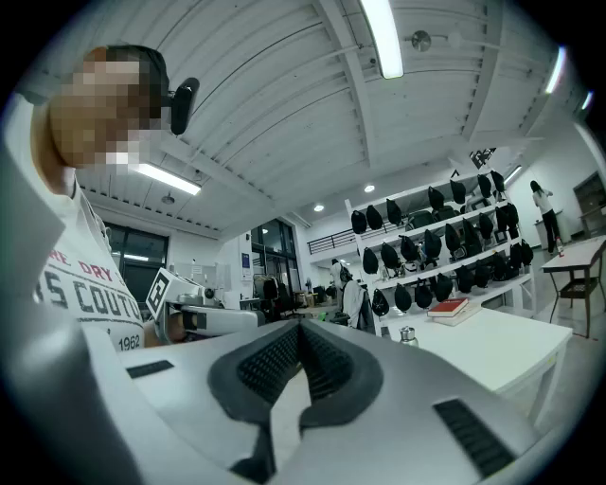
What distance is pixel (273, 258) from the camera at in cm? 549cm
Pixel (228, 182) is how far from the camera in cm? 177cm
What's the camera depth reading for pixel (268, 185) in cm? 223cm
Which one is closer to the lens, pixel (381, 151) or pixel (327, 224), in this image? pixel (381, 151)
